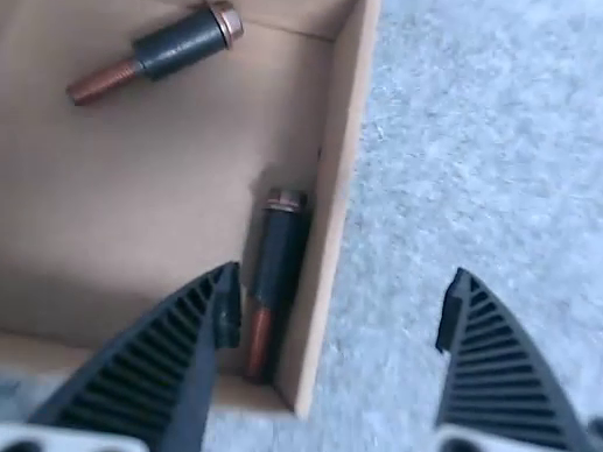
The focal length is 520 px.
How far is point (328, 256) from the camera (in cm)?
16.7
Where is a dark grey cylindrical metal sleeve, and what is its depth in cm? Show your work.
Location: (191, 40)
Opposite edges: (141, 62), (220, 25)
Span in the image = √((220 - 141)² + (62 - 25)²) = 87 px
Real span ≈ 3.4 cm
Depth = focal length · real span / span in the image = 520 · 3.4 / 87 = 20.3 cm
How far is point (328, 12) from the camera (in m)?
0.208
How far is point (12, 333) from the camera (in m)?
0.198
